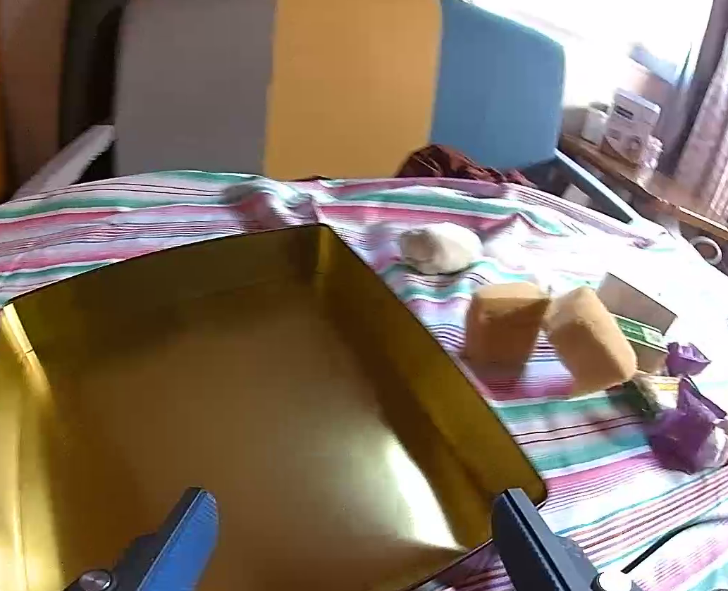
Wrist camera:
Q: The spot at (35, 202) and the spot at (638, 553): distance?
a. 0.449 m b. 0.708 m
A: b
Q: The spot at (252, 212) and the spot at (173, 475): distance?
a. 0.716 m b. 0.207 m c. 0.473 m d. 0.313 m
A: d
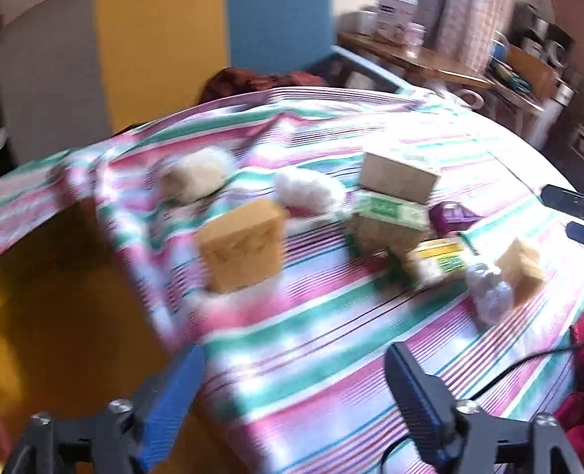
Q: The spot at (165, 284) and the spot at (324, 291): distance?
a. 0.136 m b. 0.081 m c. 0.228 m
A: a
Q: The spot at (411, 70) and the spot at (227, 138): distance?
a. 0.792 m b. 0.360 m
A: a
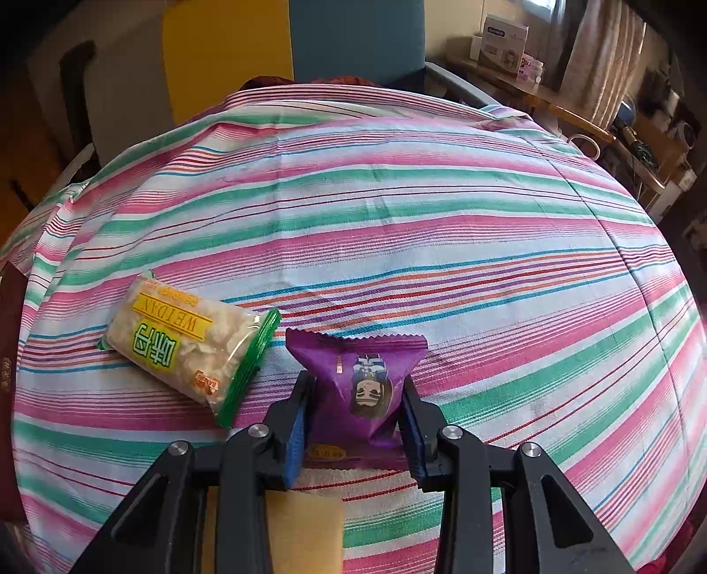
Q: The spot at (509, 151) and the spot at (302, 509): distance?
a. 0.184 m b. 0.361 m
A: b
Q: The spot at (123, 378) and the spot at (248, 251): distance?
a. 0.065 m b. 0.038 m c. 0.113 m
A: c
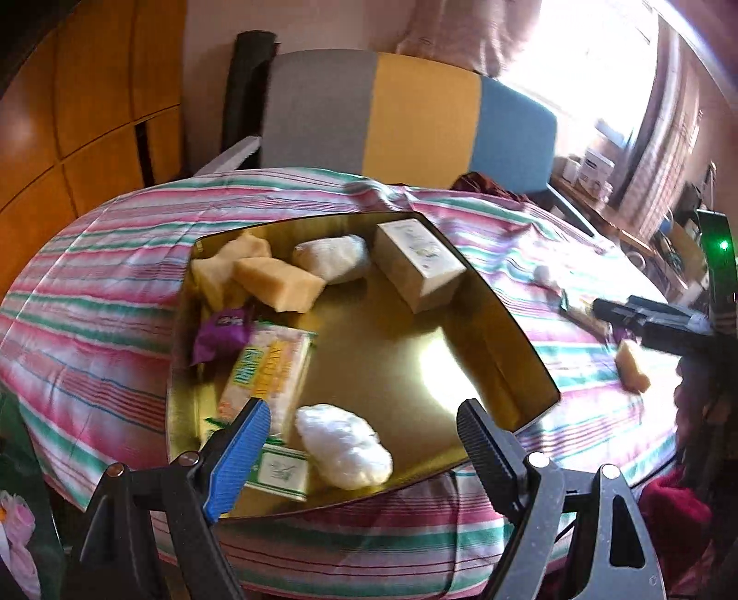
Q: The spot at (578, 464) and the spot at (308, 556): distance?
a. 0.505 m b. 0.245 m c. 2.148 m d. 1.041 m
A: b
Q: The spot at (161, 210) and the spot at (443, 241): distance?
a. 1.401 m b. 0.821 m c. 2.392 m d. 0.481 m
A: d
